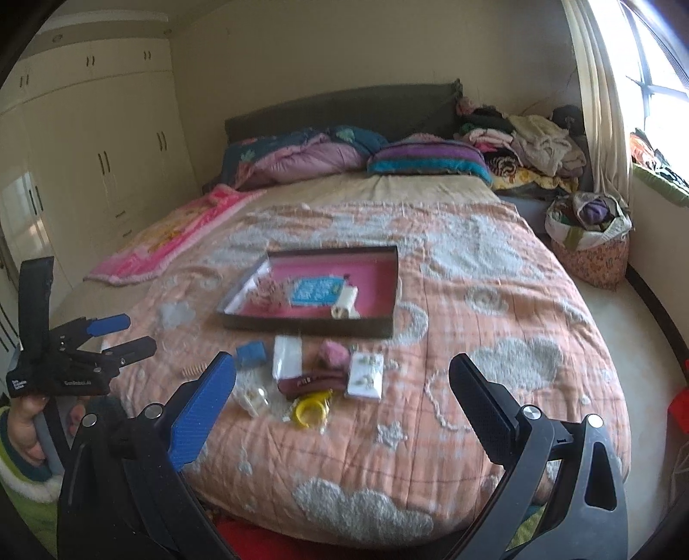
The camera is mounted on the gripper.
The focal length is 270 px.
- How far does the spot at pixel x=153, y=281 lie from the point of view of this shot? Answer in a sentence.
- From the look of it, the spot at pixel x=153, y=281 is 662 mm from the camera.
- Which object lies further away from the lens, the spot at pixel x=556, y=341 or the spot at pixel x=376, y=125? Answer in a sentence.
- Looking at the spot at pixel x=556, y=341 and the spot at pixel x=376, y=125, the one further back is the spot at pixel x=376, y=125.
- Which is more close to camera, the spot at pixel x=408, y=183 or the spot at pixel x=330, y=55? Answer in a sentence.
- Of the spot at pixel x=408, y=183 and the spot at pixel x=330, y=55, the lower depth value goes to the spot at pixel x=408, y=183.
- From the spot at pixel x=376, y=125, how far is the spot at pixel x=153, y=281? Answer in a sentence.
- Measured point to point, the spot at pixel x=376, y=125 and the spot at pixel x=153, y=281 are 1922 mm apart.
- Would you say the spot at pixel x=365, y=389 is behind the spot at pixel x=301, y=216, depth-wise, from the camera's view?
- nope
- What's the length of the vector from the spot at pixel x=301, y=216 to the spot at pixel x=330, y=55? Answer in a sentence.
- The Euclidean distance from the spot at pixel x=301, y=216 to the spot at pixel x=330, y=55 measures 1980 mm.
